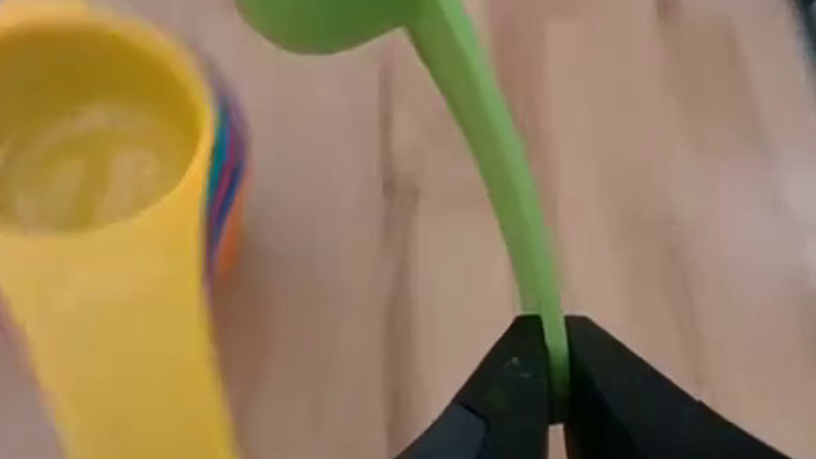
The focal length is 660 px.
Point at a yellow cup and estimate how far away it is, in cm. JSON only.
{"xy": [52, 164], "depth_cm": 17.1}
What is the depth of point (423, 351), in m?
0.23
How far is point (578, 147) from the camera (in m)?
0.28
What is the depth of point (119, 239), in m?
0.15
